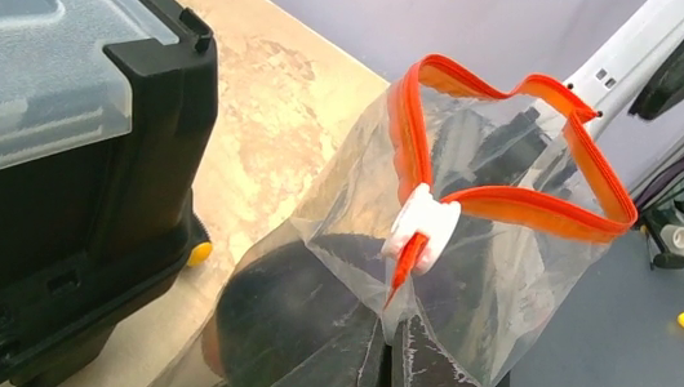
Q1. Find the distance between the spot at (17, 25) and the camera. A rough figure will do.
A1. roughly 17 cm

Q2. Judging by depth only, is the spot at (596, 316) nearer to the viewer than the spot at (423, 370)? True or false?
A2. false

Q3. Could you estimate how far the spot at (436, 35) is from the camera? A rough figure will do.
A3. roughly 77 cm

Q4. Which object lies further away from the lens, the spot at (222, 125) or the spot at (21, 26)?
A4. the spot at (222, 125)

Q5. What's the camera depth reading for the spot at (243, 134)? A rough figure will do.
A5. roughly 53 cm

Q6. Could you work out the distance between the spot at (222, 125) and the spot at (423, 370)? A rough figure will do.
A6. roughly 46 cm

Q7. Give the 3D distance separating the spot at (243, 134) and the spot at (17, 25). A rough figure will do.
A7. roughly 36 cm

